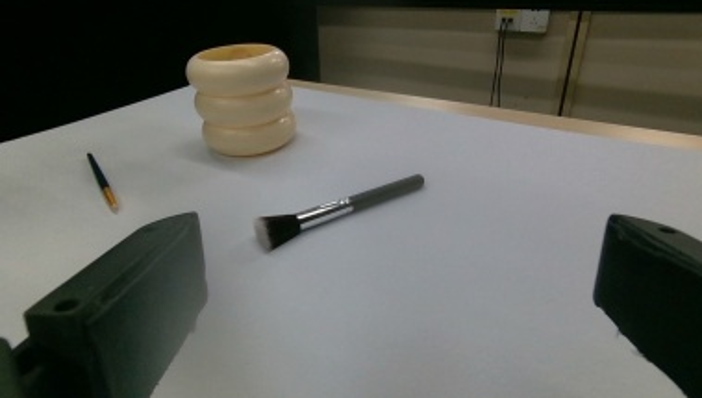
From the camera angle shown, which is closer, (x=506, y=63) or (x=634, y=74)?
(x=634, y=74)

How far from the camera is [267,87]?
0.399 metres

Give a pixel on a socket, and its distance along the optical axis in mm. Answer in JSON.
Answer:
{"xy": [521, 19], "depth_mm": 1337}

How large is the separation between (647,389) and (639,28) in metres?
1.417

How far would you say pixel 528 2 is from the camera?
39.52 inches

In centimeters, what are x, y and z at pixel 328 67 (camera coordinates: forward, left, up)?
(179.9, 9.8, 58.7)

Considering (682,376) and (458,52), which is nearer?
(682,376)

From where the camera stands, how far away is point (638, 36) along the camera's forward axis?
121.9cm

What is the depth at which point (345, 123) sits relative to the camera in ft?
1.614

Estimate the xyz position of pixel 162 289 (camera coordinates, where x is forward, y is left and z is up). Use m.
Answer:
(0.070, 0.032, -0.016)

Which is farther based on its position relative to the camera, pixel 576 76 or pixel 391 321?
pixel 576 76

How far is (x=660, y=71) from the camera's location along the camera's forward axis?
123.0 centimetres

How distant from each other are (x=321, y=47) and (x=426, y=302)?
169.9 centimetres

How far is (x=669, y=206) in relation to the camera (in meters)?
0.299

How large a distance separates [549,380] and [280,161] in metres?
0.306

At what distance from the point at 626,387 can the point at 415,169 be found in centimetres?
24.0

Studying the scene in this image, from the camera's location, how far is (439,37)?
1505 millimetres

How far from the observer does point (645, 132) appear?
0.462 metres
